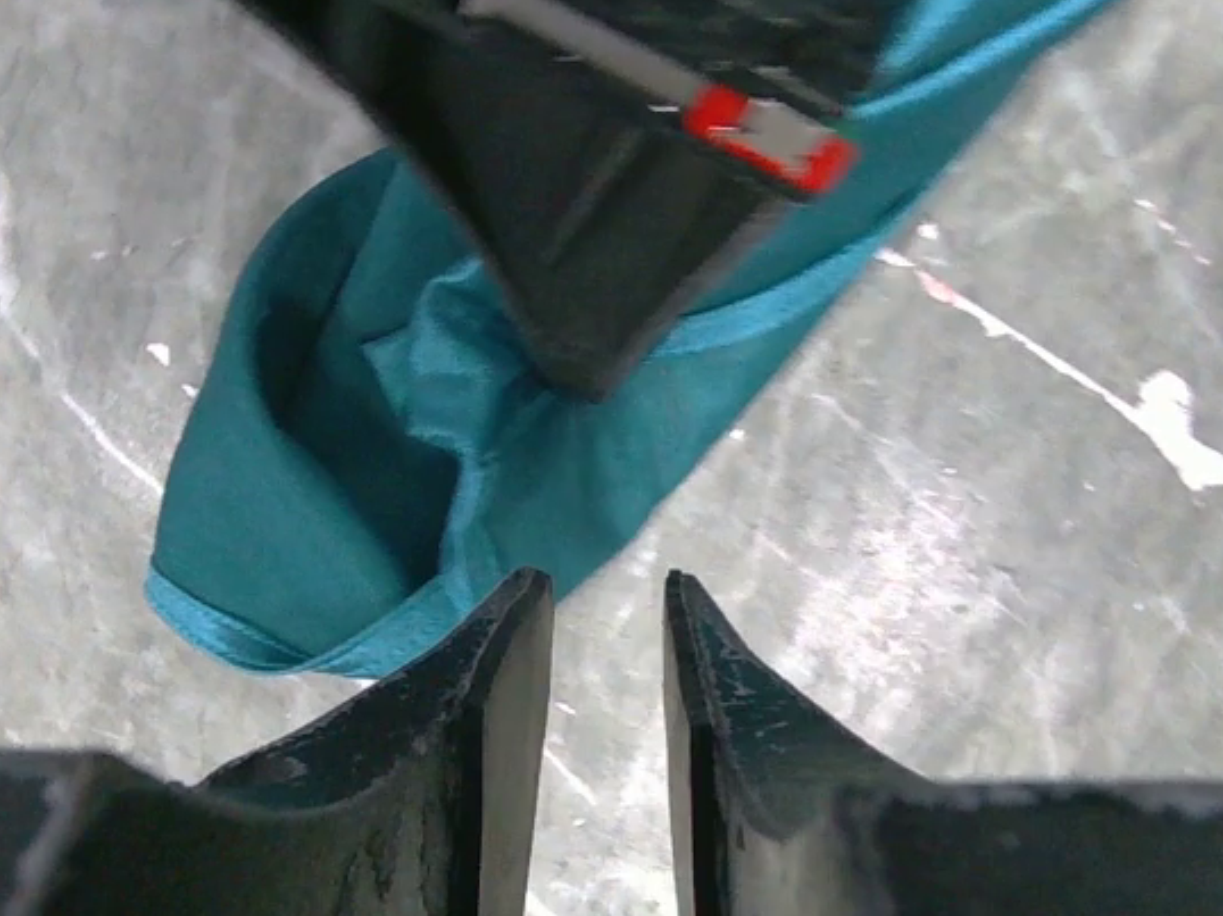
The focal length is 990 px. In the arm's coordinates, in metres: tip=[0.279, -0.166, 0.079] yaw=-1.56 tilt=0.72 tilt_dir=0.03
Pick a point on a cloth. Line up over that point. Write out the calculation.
Cloth: at (389, 471)
Where the gripper would land: (624, 504)
Offset right in the image ≈ -0.049 m
Offset up in the image ≈ 0.008 m
Image right, in the arm's axes = (cos(yaw), sin(yaw)) = (cos(-1.56), sin(-1.56)) = (0.011, -1.000)
Image up, in the arm's axes = (-sin(yaw), cos(yaw)) = (1.000, 0.011)
Move = offset right * image right + offset up * image up = -0.049 * (0.011, -1.000) + 0.008 * (1.000, 0.011) = (0.007, 0.049) m
Target = tip + move = (0.279, -0.166) + (0.007, 0.049) = (0.286, -0.117) m
Distance to move = sqrt(0.007^2 + 0.049^2) = 0.049 m
Lined up to begin with (within 0.02 m)? 0.049 >= 0.02, so no
